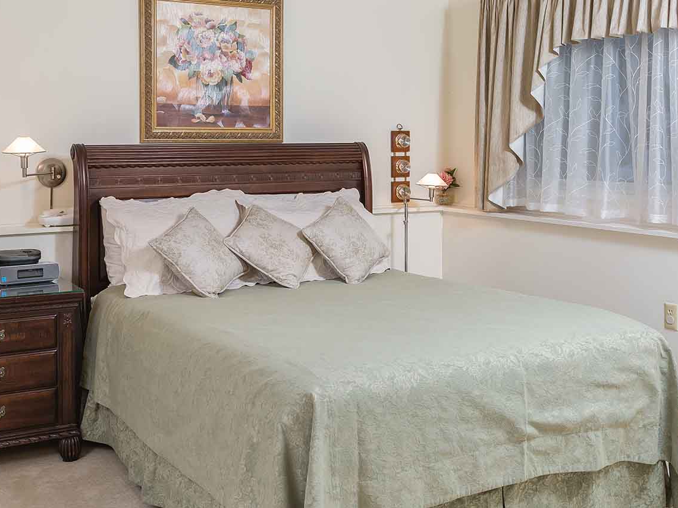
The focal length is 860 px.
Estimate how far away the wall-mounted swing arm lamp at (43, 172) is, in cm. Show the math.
Edge pixels: (2, 151), (53, 207)
True size ≈ 35.7 cm
Apparent size = √((53 - 2)² + (207 - 151)²) = 76 px
Distance from the camera = focal length × true size / apparent size = 860 × 35.7 / 76 = 404.0 cm
